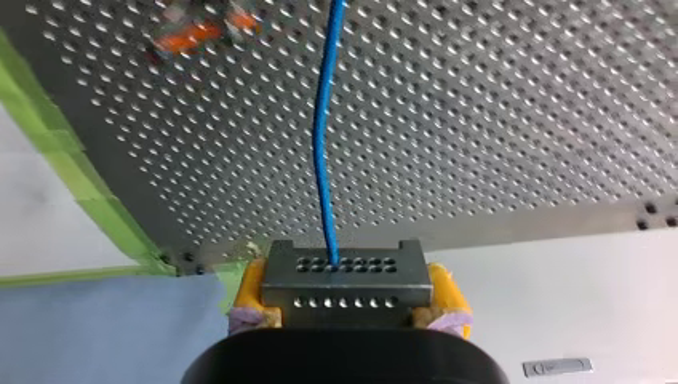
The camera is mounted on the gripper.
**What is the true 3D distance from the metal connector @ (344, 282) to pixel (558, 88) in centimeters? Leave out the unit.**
31.5

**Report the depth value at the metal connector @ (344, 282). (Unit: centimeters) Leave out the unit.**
12.6

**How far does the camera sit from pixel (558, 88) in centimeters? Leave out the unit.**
37.1

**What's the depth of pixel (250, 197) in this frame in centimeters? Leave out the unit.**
47.4

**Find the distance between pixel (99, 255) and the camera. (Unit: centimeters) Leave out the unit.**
56.3

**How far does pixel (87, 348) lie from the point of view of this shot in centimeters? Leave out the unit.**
75.3

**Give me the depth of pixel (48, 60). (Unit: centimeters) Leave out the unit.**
35.4

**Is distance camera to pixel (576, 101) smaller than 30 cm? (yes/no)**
No.

